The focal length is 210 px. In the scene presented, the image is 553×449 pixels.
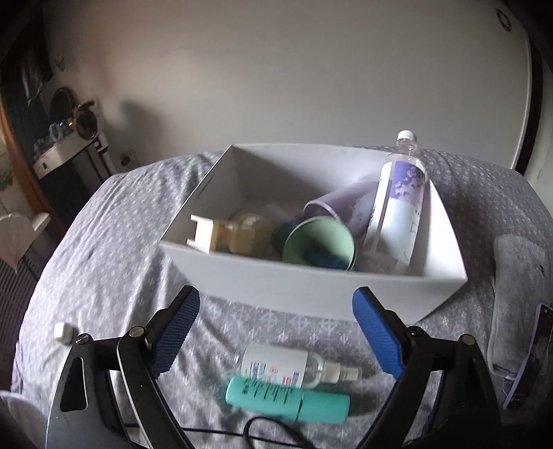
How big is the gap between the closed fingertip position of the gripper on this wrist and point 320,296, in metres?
0.06

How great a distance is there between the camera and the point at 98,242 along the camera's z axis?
1.095 ft

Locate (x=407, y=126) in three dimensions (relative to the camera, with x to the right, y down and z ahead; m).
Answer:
(0.656, -0.494, 0.802)

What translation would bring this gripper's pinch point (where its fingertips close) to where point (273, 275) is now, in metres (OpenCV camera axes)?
(0.000, 0.002, 0.027)

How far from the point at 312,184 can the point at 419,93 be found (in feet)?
2.99

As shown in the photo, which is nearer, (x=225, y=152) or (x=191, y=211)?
(x=191, y=211)

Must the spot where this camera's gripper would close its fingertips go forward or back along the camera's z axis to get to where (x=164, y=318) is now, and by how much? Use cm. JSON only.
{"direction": "back", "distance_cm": 5.3}

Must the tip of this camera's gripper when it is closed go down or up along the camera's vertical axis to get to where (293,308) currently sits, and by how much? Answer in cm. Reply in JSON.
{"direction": "down", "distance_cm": 5.0}

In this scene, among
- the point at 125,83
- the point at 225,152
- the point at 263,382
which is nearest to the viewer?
the point at 263,382

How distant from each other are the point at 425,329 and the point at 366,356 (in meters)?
0.08

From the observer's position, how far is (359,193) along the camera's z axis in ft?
0.84

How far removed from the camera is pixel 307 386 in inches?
5.95

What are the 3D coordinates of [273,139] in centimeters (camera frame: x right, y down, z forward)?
(-0.1, -43.4, 98.5)

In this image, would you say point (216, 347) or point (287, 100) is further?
point (287, 100)

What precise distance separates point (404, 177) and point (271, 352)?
219 mm

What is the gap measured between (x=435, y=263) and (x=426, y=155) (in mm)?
365

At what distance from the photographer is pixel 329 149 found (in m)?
0.26

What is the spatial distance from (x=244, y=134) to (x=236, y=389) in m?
1.04

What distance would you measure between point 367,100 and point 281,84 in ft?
1.31

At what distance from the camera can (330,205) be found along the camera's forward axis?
0.23m

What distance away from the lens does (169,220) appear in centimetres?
35.3

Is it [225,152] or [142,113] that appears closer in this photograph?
[225,152]

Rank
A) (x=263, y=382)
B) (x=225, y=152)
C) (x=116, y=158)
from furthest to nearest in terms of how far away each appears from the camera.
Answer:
(x=116, y=158) → (x=225, y=152) → (x=263, y=382)

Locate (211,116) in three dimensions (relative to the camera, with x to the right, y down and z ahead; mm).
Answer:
(-314, -552, 926)

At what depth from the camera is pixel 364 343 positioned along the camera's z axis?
0.604 feet

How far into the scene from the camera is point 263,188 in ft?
1.10

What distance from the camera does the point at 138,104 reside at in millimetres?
871
